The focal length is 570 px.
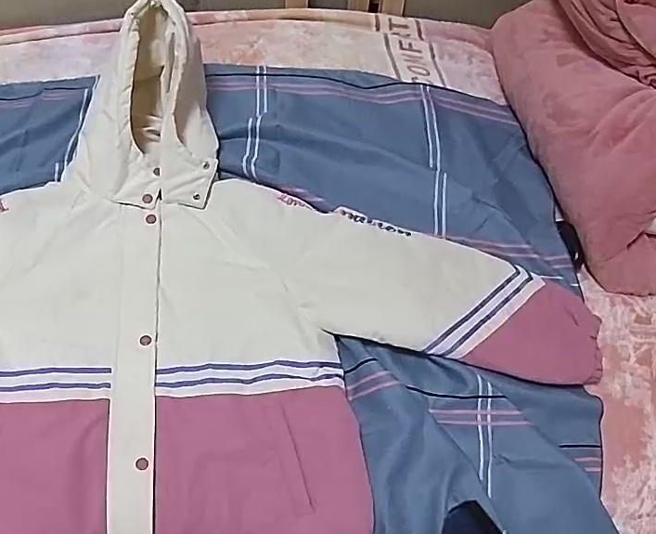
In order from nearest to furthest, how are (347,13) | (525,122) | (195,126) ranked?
(195,126) < (525,122) < (347,13)

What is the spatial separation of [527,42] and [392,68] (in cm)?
27.7

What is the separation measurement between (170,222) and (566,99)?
669 mm

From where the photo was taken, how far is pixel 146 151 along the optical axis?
2.647 ft

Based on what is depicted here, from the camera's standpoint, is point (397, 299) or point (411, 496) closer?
point (411, 496)

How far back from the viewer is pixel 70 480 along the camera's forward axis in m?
0.566

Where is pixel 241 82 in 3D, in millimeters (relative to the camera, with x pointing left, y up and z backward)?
(146, 341, -1006)

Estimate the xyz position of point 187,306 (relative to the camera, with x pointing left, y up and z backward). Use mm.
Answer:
(181, -50, -723)

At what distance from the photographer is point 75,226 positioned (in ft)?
2.461

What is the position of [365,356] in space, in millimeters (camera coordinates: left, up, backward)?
(-48, -111, -718)

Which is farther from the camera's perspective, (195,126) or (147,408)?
(195,126)

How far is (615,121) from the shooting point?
2.646 ft

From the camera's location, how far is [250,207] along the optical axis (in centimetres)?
81.6

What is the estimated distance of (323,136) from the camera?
0.935 metres

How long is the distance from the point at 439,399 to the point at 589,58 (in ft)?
2.084

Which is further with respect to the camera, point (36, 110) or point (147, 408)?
point (36, 110)

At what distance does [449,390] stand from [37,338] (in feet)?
1.750

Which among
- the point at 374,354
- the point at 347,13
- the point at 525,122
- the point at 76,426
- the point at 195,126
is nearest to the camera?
the point at 76,426

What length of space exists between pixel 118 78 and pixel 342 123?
383mm

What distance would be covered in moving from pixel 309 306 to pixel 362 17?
754 millimetres

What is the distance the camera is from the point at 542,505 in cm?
63.8

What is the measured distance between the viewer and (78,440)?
0.595 m

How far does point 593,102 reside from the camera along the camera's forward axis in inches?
32.95
